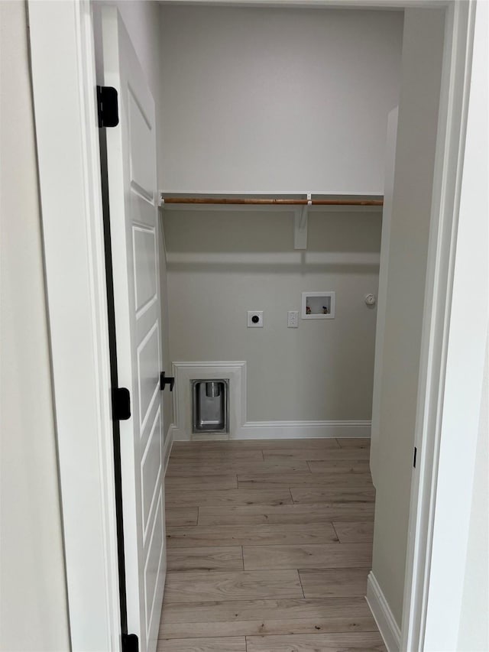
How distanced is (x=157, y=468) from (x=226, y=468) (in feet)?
4.28

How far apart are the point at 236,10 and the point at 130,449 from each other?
293 cm

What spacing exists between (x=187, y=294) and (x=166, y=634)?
204 cm

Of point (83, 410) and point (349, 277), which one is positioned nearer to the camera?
point (83, 410)

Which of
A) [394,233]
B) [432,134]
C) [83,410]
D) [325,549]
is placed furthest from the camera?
[325,549]

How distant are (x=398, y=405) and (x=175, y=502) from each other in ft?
5.00

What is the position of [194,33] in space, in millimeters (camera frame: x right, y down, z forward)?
(-321, -1876, 2930)

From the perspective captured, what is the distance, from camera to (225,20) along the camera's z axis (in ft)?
9.59

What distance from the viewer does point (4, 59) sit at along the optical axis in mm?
778

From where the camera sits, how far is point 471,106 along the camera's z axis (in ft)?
3.06

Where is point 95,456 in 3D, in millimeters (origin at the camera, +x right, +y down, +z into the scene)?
(-328, 289, 1010)

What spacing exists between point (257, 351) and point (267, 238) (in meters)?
0.80

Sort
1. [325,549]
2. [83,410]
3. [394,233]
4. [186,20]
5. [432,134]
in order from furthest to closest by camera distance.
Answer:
[186,20]
[325,549]
[394,233]
[432,134]
[83,410]

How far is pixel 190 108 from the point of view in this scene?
9.89 feet

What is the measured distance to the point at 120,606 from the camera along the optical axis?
1.23 meters

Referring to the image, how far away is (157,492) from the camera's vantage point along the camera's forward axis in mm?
1729

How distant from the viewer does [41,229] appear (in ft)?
3.04

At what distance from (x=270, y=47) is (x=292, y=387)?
2.30 meters

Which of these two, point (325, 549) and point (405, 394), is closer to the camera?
point (405, 394)

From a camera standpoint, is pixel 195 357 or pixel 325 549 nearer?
pixel 325 549

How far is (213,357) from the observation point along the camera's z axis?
3.29 metres

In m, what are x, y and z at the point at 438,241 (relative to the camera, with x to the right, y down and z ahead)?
(0.44, -0.19, 1.03)

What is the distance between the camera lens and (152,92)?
254 centimetres
